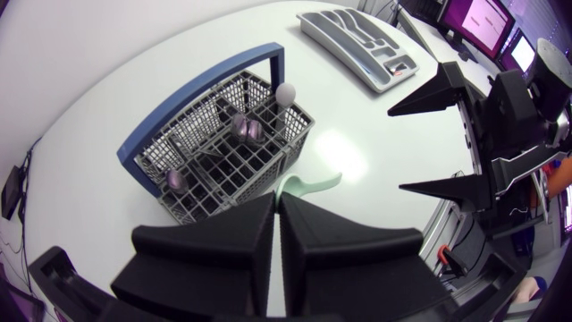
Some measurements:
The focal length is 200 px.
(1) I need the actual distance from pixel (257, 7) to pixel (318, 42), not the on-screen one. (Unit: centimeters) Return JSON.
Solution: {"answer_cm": 32.5}
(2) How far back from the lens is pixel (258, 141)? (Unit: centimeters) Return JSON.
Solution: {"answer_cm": 24.6}
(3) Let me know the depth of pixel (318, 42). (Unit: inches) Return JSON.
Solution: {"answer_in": 21.7}
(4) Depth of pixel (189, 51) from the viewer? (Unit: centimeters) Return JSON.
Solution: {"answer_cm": 51.0}
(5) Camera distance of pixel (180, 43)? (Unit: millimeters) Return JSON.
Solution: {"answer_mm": 530}
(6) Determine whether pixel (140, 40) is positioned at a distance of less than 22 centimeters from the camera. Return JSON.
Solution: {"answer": false}
